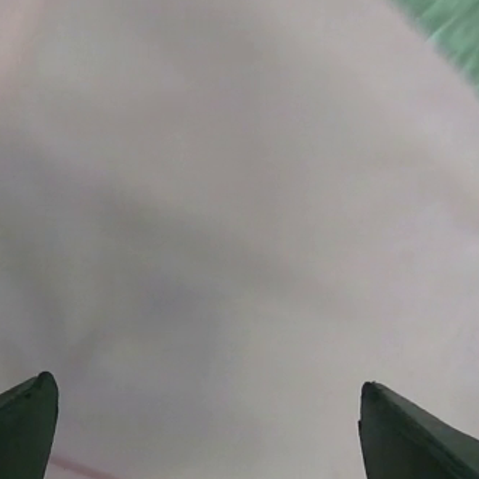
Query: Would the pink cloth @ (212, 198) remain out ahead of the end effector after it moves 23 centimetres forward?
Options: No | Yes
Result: No
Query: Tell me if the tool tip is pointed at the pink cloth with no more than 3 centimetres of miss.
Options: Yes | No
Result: Yes
